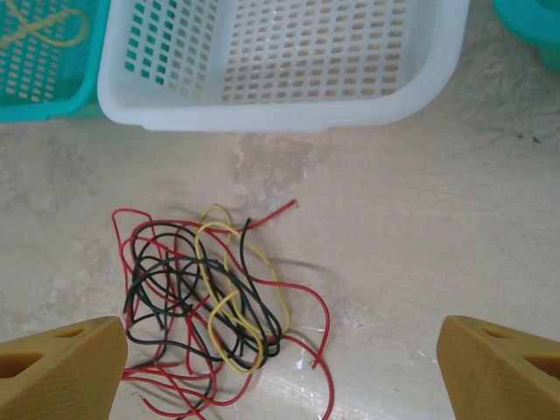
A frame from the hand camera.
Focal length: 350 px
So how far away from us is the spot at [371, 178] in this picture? 0.276m
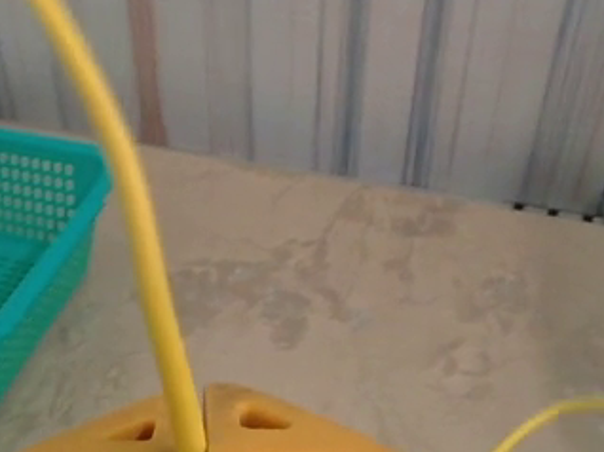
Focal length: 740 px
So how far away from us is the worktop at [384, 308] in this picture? 0.607m
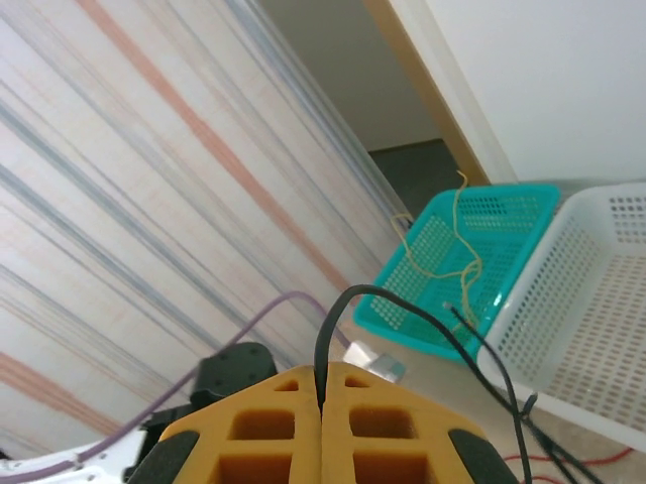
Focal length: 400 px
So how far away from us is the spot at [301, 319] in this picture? 0.935m
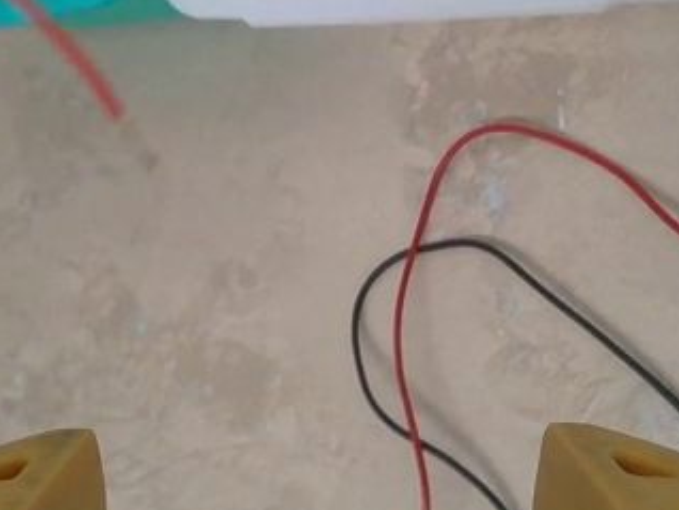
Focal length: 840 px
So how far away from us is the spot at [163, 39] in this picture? 0.505m
